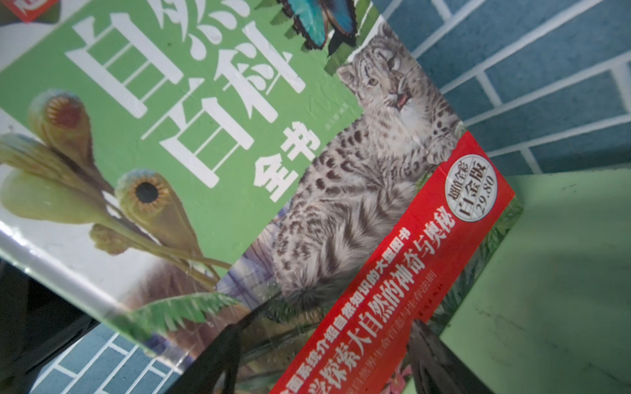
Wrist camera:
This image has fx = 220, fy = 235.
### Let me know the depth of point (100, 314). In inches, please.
3 inches

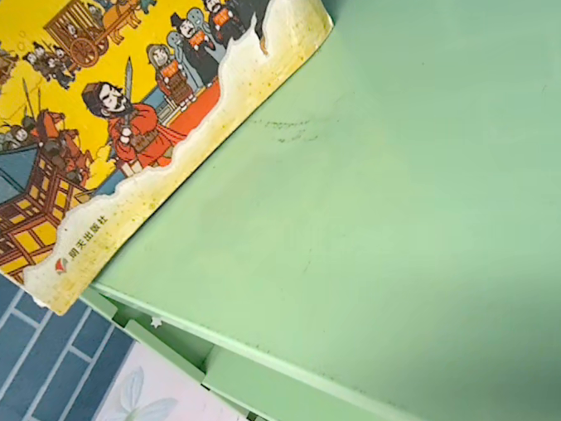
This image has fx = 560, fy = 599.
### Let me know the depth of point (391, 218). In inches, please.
8 inches

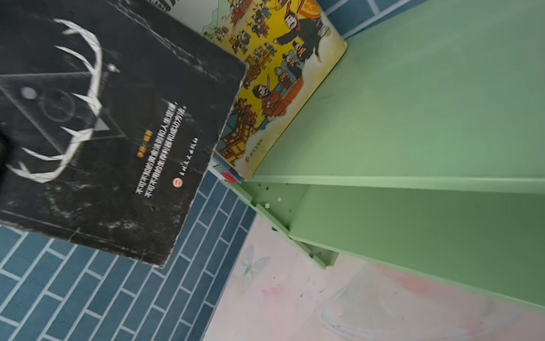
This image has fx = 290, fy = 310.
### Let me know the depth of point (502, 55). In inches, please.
8 inches

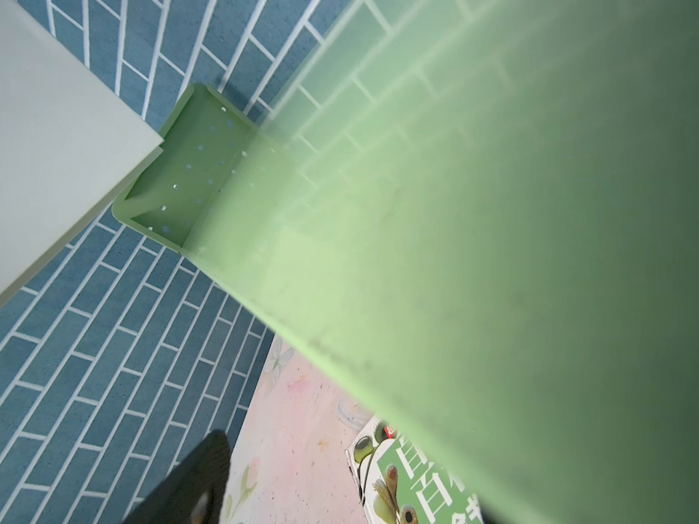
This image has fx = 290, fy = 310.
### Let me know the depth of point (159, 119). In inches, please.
20 inches

